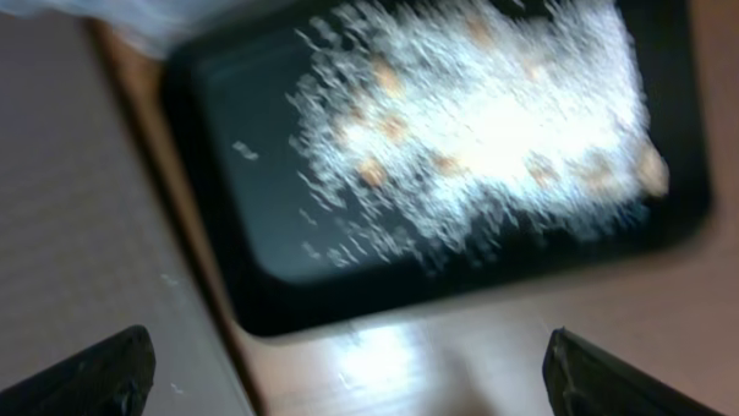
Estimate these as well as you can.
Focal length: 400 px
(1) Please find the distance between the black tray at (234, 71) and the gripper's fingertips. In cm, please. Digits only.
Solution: 21.6
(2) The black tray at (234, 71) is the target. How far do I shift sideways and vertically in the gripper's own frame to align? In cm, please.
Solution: 7.1 left, 5.1 up
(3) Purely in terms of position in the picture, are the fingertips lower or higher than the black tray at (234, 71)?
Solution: lower
